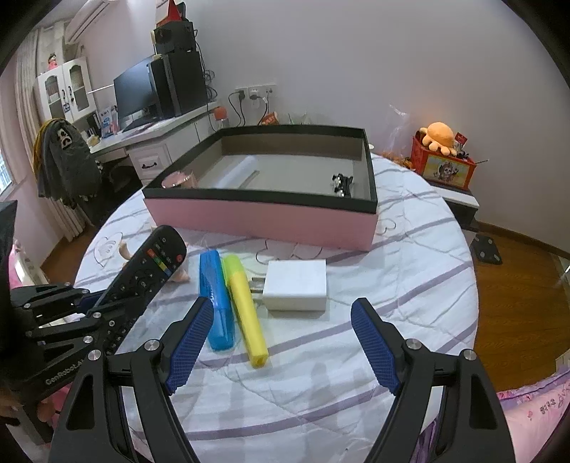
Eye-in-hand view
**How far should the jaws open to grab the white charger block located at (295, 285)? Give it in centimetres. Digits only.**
4.9

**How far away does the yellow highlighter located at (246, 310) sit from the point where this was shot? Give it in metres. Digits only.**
0.156

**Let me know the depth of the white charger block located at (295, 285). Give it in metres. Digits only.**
0.168

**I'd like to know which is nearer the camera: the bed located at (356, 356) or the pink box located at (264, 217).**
bed

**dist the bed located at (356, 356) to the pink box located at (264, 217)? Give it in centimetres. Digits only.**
15.2

